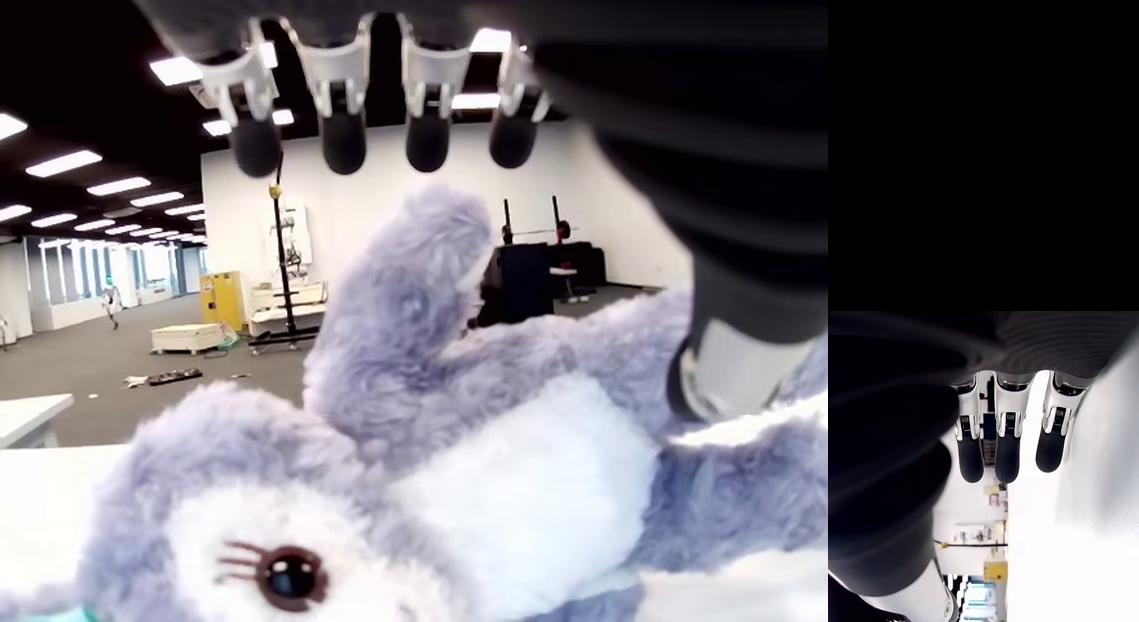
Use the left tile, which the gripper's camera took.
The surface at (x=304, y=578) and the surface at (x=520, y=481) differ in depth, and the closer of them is the surface at (x=304, y=578).
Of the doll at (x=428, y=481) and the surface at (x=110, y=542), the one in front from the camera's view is the surface at (x=110, y=542).
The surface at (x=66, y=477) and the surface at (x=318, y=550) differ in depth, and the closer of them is the surface at (x=318, y=550).
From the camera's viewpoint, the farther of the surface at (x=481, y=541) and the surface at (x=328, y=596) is the surface at (x=481, y=541).
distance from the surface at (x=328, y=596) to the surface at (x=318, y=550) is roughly 1 cm
